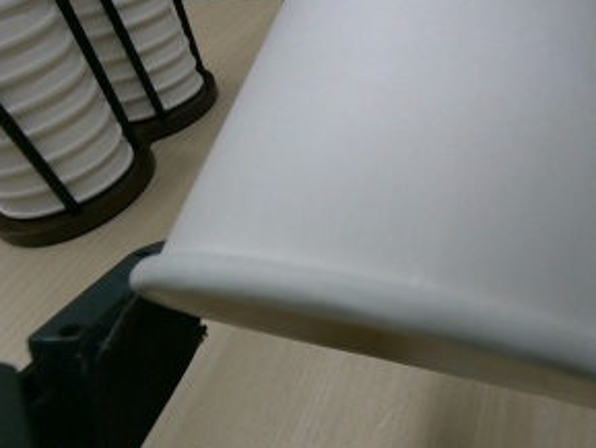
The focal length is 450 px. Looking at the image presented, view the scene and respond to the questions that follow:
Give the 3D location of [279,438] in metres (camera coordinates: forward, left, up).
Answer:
(0.163, 0.006, -0.078)

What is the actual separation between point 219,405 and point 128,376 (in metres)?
0.113

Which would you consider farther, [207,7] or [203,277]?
[207,7]

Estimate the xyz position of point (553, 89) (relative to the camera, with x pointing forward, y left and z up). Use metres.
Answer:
(0.056, -0.034, 0.018)

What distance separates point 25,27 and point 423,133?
0.787 feet

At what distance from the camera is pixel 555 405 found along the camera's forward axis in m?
0.145

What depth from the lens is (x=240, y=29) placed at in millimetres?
468

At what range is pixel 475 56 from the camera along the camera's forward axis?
0.188 feet

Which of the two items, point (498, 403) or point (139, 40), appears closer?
point (498, 403)

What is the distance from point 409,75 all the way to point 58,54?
0.240 m

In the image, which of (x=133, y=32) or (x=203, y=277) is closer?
(x=203, y=277)

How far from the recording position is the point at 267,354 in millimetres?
190

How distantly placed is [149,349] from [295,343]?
11.6cm

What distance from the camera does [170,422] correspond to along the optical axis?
0.585 feet

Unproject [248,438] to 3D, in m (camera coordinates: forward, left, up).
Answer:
(0.166, 0.018, -0.078)

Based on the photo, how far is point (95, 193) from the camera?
10.99 inches

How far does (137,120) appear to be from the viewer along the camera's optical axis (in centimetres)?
33.4

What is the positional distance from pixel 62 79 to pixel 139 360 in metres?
0.219

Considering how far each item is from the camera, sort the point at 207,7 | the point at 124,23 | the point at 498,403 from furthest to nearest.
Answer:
1. the point at 207,7
2. the point at 124,23
3. the point at 498,403

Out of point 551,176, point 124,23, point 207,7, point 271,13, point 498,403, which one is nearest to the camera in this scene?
point 551,176

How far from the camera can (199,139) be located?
32.9 cm

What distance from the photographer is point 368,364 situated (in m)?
0.175
